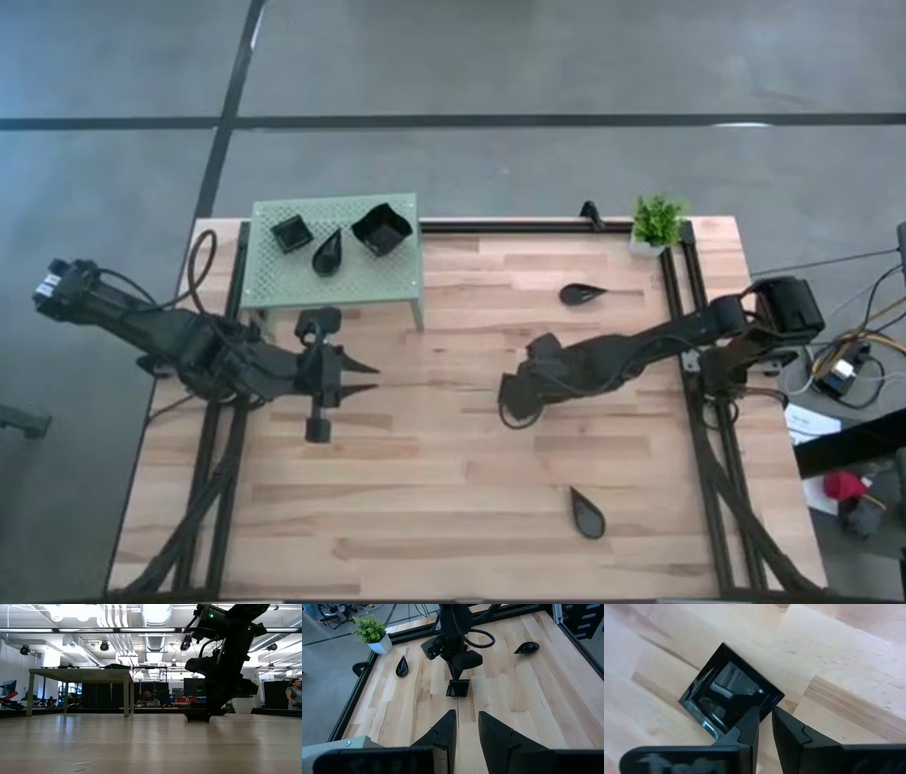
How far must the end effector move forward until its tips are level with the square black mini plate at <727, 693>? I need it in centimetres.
2.8
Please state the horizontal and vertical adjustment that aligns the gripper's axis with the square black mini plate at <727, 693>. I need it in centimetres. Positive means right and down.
(-3.4, -0.4)
